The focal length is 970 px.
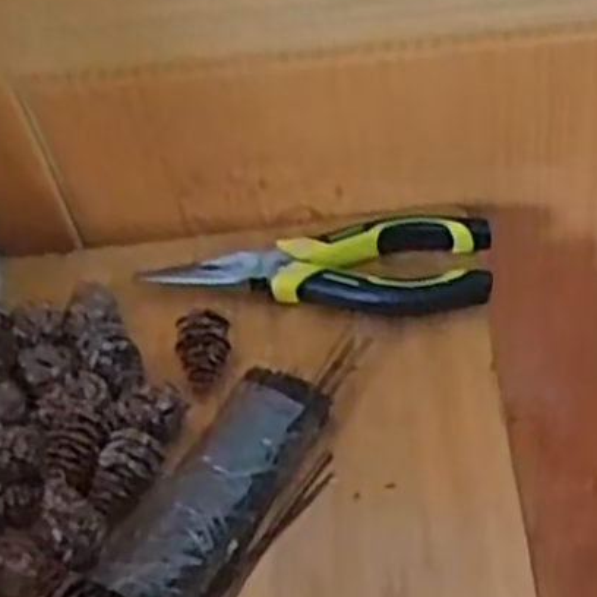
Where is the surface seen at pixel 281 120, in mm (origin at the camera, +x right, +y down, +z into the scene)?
(-7, -81, 453)

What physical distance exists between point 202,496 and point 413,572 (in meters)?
0.08

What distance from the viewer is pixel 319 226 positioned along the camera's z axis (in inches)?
19.28

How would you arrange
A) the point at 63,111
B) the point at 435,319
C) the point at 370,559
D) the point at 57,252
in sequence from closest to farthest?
the point at 370,559
the point at 435,319
the point at 63,111
the point at 57,252

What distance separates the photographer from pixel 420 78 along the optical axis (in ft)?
1.43

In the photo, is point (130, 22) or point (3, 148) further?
point (3, 148)

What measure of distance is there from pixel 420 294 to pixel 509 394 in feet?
0.67

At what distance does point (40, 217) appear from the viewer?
1.641 ft

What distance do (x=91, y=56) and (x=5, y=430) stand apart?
0.16 meters

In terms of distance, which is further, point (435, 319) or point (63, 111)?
point (63, 111)

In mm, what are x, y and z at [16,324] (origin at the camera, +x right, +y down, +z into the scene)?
(-121, 12, 431)

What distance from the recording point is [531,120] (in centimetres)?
44.3

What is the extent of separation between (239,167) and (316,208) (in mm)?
43

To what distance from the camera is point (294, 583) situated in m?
0.34

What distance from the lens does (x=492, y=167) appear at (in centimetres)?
46.4

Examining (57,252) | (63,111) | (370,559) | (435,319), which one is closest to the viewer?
(370,559)

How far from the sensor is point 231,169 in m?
0.47

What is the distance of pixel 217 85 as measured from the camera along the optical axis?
440mm

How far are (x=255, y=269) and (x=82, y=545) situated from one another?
0.497 ft

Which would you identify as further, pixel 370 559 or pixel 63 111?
pixel 63 111

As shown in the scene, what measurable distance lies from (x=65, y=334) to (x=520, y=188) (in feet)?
0.73

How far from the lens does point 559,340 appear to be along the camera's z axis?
1.812 ft

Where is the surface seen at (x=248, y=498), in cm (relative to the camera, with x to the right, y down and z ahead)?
(-1.8, 7.3, 35.1)
